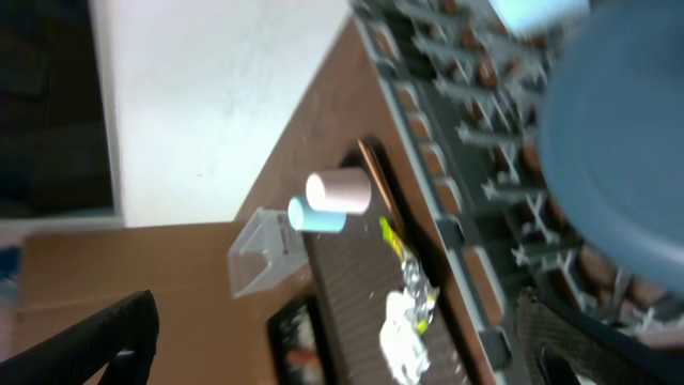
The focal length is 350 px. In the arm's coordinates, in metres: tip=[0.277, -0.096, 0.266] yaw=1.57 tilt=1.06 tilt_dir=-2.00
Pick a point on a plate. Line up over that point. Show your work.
Plate: at (621, 150)
Spot straight below the gripper: (615, 247)
Offset right in the picture ≈ 0.001 m
Offset up in the picture ≈ 0.053 m
Picture right, in the arm's axes = (cos(yaw), sin(yaw)) = (cos(1.57), sin(1.57)) = (0.001, 1.000)
Picture up, in the arm's axes = (-sin(yaw), cos(yaw)) = (-1.000, 0.001)
Move = offset right * picture right + offset up * picture up = 0.001 * (0.001, 1.000) + 0.053 * (-1.000, 0.001) = (-0.053, 0.001) m
Goal = tip + move = (0.277, -0.096) + (-0.053, 0.001) = (0.224, -0.095) m
Length of the move = sqrt((-0.053)^2 + 0.001^2) = 0.053 m
Lined up before moving (within 0.02 m)? 0.053 >= 0.02, so no
